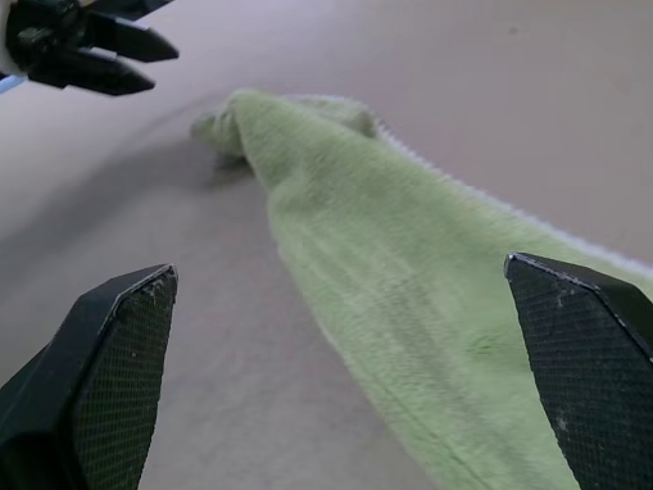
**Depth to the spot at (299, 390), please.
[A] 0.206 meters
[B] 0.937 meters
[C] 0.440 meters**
A

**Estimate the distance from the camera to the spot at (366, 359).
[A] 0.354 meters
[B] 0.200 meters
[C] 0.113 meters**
B

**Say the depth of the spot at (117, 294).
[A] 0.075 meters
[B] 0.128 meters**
A

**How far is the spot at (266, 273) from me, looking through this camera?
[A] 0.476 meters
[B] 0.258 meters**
B

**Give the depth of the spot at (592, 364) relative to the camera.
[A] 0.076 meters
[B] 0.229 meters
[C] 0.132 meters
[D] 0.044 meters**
A

